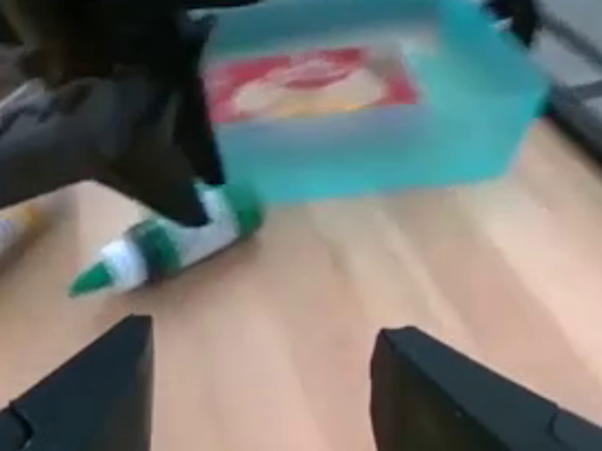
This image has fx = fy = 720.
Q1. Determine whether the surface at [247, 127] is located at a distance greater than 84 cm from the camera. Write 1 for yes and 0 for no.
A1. 0

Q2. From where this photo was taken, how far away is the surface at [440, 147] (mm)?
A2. 459 mm

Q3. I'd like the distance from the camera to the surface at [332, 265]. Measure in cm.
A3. 42.6 cm

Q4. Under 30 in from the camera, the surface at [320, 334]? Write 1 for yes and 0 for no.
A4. 1

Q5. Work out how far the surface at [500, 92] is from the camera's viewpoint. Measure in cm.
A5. 50.5 cm

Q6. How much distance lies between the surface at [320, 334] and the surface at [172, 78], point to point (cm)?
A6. 16.3 cm

